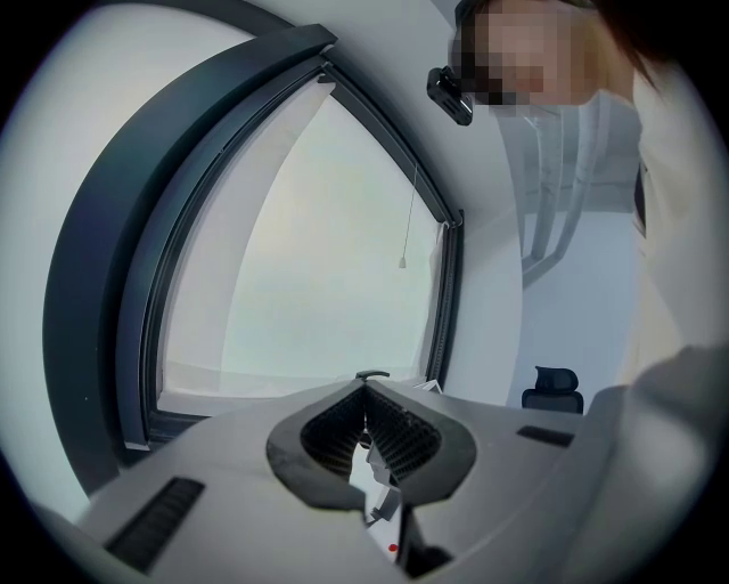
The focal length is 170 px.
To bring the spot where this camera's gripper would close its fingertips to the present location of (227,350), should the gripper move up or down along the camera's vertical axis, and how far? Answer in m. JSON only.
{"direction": "down", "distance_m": 0.035}

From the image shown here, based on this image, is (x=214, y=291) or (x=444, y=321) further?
(x=444, y=321)

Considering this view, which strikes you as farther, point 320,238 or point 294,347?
point 320,238

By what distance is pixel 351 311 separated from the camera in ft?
1.306

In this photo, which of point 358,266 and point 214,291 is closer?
point 214,291

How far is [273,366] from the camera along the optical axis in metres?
0.274

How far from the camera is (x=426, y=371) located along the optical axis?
25.46 inches

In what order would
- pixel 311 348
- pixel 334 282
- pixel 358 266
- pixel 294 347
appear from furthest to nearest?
1. pixel 358 266
2. pixel 334 282
3. pixel 311 348
4. pixel 294 347

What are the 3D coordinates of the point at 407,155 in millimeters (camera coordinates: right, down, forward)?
(136, -428, 440)

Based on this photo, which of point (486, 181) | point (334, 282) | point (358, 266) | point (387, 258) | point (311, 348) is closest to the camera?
point (311, 348)

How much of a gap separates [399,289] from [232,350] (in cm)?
45.3

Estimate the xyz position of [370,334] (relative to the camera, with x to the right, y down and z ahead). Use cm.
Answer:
(2.0, 10.9, 44.8)

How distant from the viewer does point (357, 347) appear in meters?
0.415

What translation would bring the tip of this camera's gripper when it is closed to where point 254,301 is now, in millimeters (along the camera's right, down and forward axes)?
(-183, -40, 141)

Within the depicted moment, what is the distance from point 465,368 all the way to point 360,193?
0.721 metres

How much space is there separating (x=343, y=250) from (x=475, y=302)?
59.1 cm

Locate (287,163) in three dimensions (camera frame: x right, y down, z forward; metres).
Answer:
(-0.145, -0.250, 0.268)

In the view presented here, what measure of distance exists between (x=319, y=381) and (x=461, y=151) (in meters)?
0.858

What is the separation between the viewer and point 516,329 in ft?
1.668

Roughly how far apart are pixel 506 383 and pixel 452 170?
33.67 inches

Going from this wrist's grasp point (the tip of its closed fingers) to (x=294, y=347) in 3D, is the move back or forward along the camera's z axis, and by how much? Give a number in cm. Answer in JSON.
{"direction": "forward", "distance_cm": 19.2}

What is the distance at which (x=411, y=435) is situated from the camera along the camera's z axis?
0.208ft

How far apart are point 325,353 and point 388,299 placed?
24.0 cm

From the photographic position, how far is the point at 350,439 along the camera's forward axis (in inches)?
3.25

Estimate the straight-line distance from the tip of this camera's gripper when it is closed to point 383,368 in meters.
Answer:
0.422

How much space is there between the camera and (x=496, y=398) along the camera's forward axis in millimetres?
482

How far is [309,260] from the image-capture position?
0.319 metres
